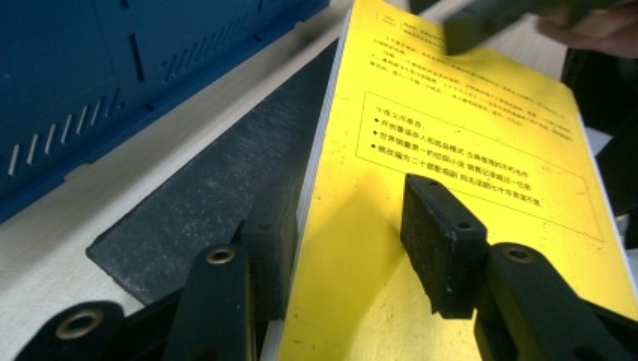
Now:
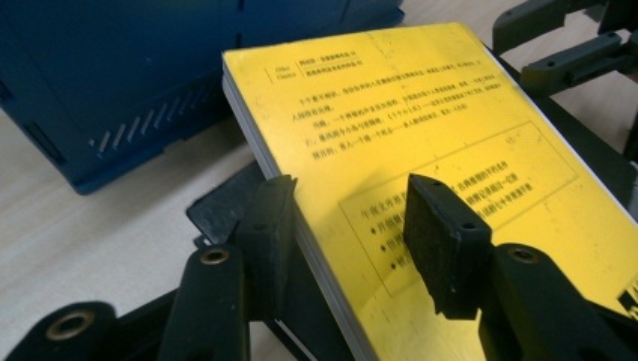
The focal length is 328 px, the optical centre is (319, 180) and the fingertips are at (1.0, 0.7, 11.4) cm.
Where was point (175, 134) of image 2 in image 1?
[77, 158]
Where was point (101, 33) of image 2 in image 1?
out of view
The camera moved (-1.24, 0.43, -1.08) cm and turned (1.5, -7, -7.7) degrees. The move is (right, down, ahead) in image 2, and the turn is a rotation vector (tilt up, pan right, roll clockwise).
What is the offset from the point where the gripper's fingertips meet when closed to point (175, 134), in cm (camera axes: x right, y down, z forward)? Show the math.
In image 1: (77, 158)
Lens distortion: small
Without the rotation = (77, 158) rotated by (-1.5, 7, 7.7) degrees = (138, 141)
Shift in x = 138 - 175 = -37 px
Pixels from centre = 138 - 319 = -181 px
Depth = (focal length * move right - pixels from centre * move ahead) / shift = (328 * (-1.24) - (-181) * (-1.08)) / (-37) = (-406.72 - 195.48) / (-37) = -602.2 / (-37) = 16.3 cm
Right of the camera = (x - centre x) * depth / focal length = (175 - 319) * 16.3 / 328 = -7.2 cm
Down from the camera = (y - centre y) * depth / focal length = (134 - 180) * 16.3 / 328 = -2.3 cm
From the fingertips = (right, down, depth) - fingertips = (-7.2, -2.3, 16.3) - (1.0, 0.7, 11.4) = (-8.2, -3.0, 4.9) cm
Between the fingers? no
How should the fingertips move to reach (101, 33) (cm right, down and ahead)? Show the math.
In image 1: out of view, so can't triangulate
Depth by eye ≈ 9.7 cm
Right of the camera = (x - centre x) * depth / focal length = (101 - 319) * 9.7 / 328 = -6.4 cm
Down from the camera = (y - centre y) * depth / focal length = (33 - 180) * 9.7 / 328 = -4.3 cm
From the fingertips = (right, down, depth) - fingertips = (-6.4, -4.3, 9.7) - (1.0, 0.7, 11.4) = (-7.4, -5.0, -1.7) cm
Between the fingers? no
